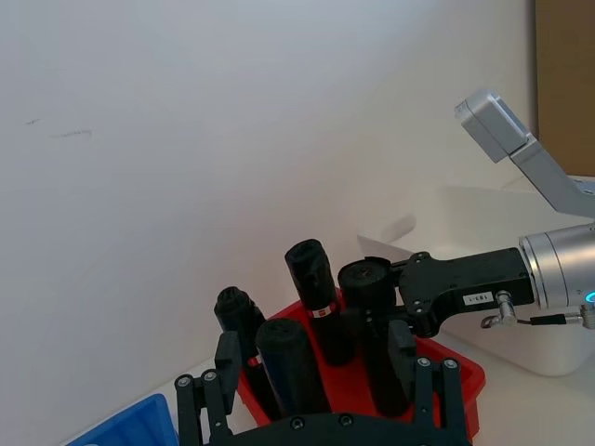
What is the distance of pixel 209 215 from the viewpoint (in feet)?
1.639

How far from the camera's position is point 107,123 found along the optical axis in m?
0.423

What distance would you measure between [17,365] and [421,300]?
45.2 cm

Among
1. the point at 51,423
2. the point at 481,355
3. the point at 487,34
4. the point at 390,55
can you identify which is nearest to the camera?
the point at 481,355

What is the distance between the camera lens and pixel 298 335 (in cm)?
27.3

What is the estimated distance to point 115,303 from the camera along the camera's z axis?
1.505 ft

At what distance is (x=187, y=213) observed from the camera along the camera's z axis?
485 millimetres

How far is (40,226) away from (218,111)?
250 mm

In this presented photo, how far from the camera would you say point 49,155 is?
401mm

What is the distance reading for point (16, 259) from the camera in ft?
1.313

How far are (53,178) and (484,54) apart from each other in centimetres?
76.1

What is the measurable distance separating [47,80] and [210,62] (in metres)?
0.182

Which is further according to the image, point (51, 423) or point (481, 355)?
point (51, 423)

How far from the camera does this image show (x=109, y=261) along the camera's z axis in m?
0.447

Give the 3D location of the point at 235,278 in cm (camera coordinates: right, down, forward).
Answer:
(-9.3, 8.8, 53.5)

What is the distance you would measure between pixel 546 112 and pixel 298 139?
0.585 metres

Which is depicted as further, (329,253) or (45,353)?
(329,253)

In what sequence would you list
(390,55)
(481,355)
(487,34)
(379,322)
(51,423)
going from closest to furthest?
(379,322)
(481,355)
(51,423)
(390,55)
(487,34)

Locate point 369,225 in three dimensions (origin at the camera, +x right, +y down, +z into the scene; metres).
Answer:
(0.107, 0.012, 0.558)

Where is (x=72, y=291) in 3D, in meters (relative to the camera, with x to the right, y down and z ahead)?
(-0.270, 0.088, 0.433)

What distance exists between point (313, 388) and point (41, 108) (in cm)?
39.9

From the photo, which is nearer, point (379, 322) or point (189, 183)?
point (379, 322)

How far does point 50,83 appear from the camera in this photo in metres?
0.392
